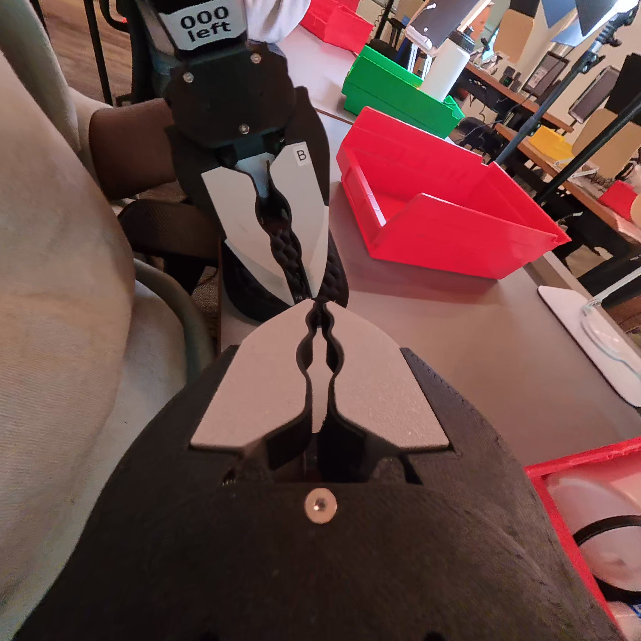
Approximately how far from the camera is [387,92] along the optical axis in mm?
626

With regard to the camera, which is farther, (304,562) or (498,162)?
(498,162)

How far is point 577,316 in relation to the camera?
0.485 meters

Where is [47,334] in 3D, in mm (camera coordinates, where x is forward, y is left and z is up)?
(119, 120, -6)

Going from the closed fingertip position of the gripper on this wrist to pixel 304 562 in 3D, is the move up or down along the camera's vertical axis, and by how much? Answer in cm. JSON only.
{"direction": "down", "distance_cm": 4.7}

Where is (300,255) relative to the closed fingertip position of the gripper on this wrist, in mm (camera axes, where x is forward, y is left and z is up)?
(20, 12, 31)

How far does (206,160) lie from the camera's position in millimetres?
158

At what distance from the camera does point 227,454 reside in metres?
0.062

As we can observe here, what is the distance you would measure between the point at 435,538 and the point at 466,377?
289 millimetres

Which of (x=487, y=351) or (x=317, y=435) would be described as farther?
(x=487, y=351)

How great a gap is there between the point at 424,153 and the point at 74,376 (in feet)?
1.706

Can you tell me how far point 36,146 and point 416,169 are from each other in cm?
48.0

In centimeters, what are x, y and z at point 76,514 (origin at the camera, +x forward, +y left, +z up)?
(13.7, 12.4, -9.9)

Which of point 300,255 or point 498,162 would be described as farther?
point 498,162

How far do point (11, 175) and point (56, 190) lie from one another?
2.1cm

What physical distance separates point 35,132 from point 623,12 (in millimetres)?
1095

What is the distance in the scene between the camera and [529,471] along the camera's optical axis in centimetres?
18.6

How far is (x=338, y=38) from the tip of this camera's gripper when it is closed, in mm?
1544

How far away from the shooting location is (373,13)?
467.4 centimetres

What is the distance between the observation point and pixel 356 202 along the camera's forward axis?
36.3 cm

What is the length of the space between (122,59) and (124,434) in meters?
2.730

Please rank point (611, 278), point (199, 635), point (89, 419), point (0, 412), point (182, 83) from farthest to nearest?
point (611, 278) > point (182, 83) > point (89, 419) > point (0, 412) > point (199, 635)

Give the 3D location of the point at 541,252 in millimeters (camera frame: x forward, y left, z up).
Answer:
(397, -327, 100)

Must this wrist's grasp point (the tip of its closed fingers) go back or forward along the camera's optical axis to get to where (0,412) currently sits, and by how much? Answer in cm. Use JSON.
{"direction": "back", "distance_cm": 4.8}

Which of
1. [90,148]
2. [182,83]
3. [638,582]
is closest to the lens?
[182,83]

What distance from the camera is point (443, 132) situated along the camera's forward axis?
0.673m

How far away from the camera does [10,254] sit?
11.6 centimetres
